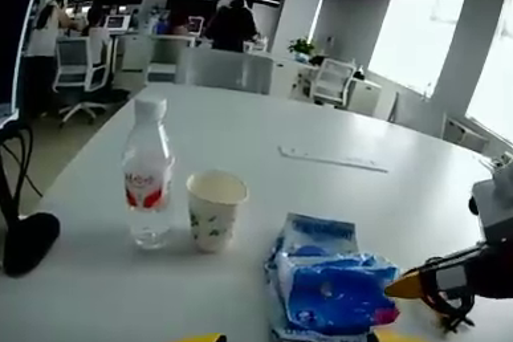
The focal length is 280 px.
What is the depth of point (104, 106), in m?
2.371
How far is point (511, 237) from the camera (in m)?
0.209
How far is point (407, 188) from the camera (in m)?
0.659
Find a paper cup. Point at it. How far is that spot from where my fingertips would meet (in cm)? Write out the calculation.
Where the fingertips would meet: at (292, 322), depth: about 12.4 cm
Paper cup: at (215, 208), depth: about 28.7 cm
Forward = object depth - fingertip depth = 28.7 - 12.4 = 16.3 cm
Right of the fingertips: about -8.4 cm
Down from the fingertips: about -5.7 cm
Distance = sqrt(forward^2 + right^2 + down^2) = sqrt(16.3^2 + (-8.4)^2 + (-5.7)^2) = 19.2 cm
